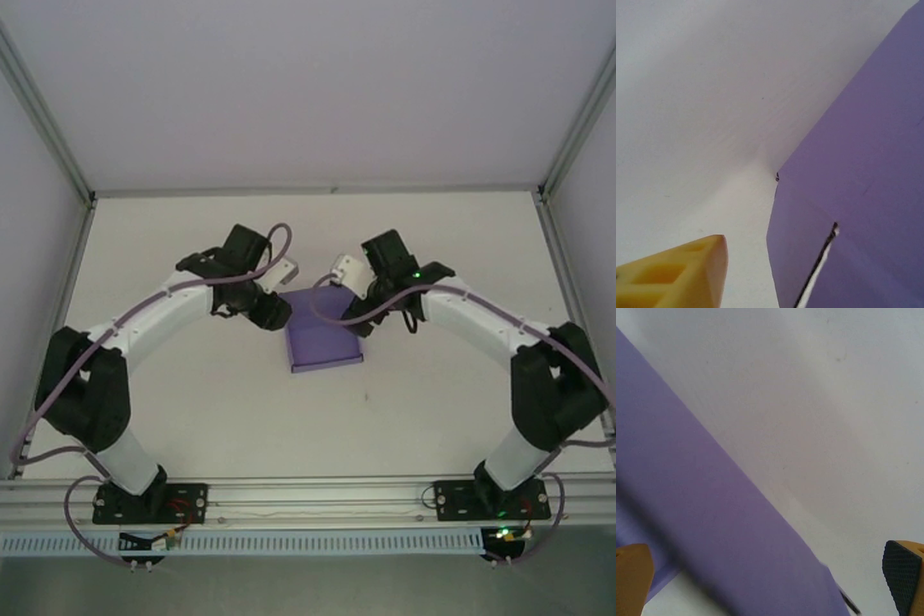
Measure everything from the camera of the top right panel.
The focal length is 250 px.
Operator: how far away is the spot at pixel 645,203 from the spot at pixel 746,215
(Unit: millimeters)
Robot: Around 79 millimeters.
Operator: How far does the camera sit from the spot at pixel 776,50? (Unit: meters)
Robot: Looks like 0.201 meters.
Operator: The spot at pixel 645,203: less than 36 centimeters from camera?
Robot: yes
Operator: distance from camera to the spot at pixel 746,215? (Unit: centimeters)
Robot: Somewhere near 19.9 centimeters.
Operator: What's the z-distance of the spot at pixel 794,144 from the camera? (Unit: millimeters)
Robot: The spot at pixel 794,144 sits about 200 millimeters away.
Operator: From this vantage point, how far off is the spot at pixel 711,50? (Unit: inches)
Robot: Somewhere near 7.9 inches.
